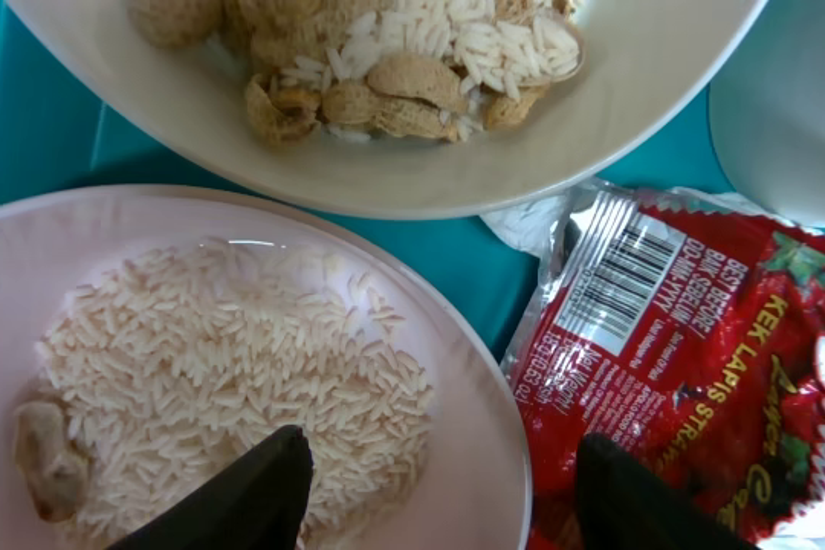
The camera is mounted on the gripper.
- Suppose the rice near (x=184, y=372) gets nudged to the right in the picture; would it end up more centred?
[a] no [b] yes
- b
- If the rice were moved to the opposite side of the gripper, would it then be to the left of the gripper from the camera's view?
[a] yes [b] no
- b
